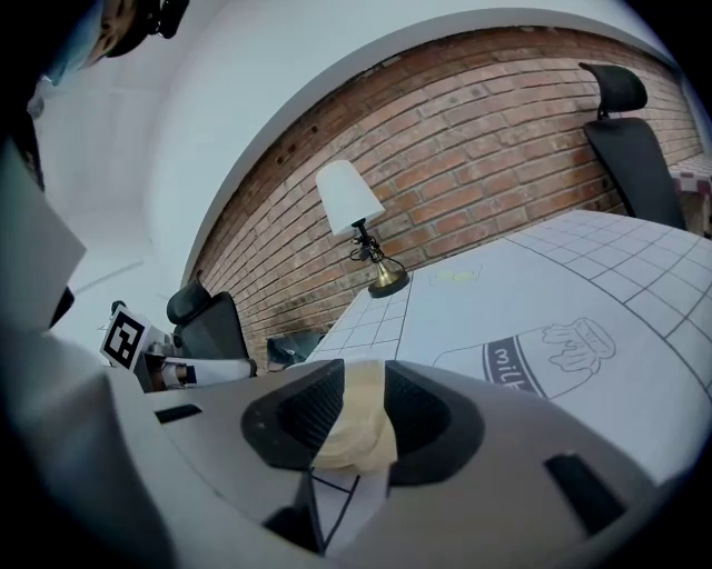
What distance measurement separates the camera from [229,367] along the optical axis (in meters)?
0.15

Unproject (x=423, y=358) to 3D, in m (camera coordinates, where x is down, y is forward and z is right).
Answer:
(0.099, 0.199, 0.080)

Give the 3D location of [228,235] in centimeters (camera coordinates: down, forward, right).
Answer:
(-28.8, 85.3, -80.7)

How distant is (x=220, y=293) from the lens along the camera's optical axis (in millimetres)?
591

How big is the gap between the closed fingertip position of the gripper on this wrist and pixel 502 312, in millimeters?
219

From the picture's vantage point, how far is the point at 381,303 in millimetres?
428

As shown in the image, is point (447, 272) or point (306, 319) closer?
point (447, 272)

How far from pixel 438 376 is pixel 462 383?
0.046 ft

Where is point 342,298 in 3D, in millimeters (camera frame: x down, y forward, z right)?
(71, 723, -81)

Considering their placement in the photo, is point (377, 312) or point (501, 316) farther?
point (377, 312)

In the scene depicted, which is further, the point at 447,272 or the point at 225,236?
the point at 225,236

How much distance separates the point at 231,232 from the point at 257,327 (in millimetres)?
680

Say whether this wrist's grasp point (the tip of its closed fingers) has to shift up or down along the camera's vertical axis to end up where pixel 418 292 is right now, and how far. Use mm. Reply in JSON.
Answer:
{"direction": "up", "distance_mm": 28}

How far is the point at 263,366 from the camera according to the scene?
137.6 centimetres

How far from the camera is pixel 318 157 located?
525 millimetres

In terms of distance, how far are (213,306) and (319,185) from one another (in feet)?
2.21

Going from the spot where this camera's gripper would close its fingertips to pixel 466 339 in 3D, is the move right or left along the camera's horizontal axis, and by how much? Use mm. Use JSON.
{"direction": "right", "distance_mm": 142}

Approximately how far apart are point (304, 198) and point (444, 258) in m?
0.57

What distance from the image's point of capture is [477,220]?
440 mm

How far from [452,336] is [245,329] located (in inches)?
59.30

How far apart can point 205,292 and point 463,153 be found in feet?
3.46

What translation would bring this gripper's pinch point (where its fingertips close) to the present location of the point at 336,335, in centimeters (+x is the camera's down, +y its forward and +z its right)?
(7.1, 27.3, -5.0)

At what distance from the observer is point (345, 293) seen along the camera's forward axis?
0.71 meters

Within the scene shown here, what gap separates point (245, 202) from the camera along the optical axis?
71.8cm

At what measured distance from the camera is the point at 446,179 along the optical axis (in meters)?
0.43

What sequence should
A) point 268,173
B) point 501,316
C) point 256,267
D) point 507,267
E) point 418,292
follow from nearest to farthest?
point 501,316
point 507,267
point 418,292
point 268,173
point 256,267

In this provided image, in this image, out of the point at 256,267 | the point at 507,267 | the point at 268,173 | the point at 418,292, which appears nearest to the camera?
the point at 507,267
